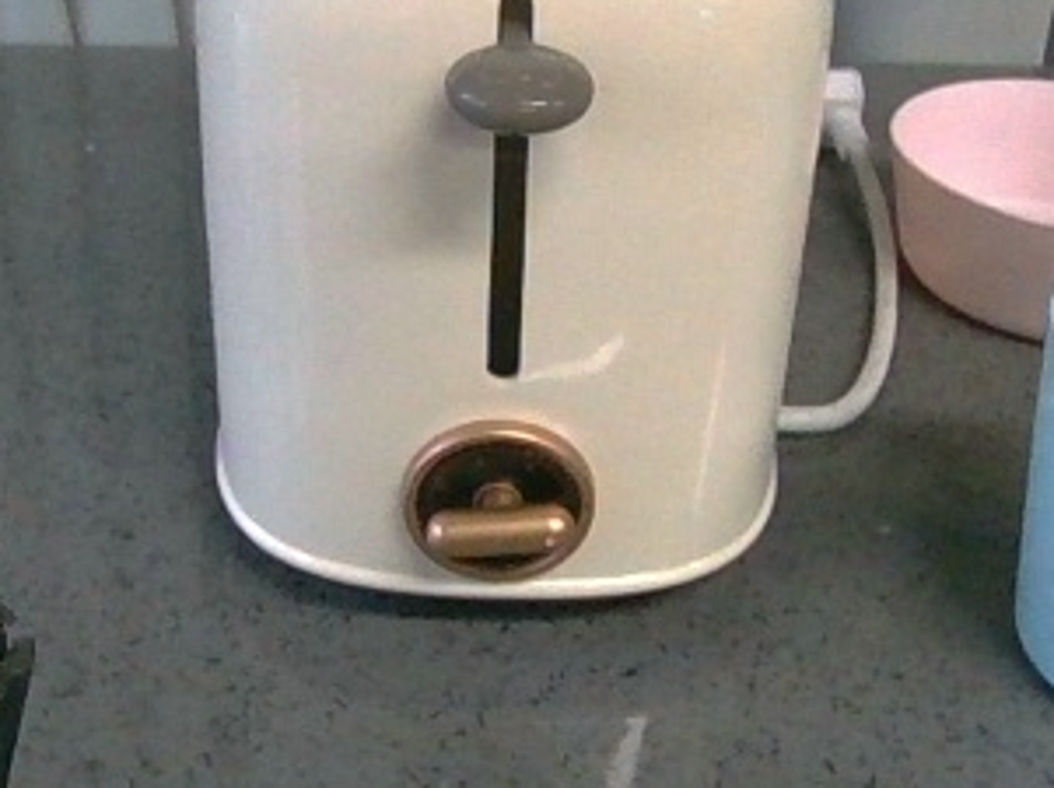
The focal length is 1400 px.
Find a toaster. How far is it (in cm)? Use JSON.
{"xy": [516, 68], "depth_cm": 22.6}
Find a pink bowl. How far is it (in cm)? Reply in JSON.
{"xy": [1027, 183], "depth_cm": 48.9}
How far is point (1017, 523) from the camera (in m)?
0.34
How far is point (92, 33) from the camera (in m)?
0.64
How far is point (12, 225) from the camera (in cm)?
48.2
